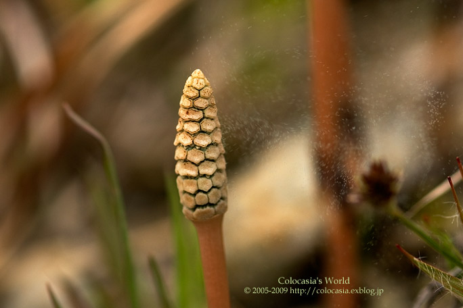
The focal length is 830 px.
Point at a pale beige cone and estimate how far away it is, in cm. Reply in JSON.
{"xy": [200, 152], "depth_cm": 15.3}
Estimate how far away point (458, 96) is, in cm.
19.9
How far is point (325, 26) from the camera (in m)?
0.192
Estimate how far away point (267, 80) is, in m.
0.195
